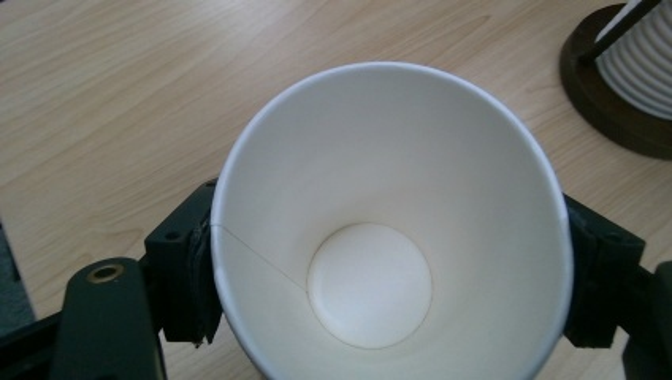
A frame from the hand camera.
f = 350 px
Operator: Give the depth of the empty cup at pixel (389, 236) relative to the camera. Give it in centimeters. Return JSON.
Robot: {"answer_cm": 13.6}
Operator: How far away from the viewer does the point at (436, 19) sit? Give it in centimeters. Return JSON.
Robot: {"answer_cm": 22.6}
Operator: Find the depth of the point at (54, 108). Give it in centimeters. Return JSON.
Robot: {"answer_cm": 19.5}
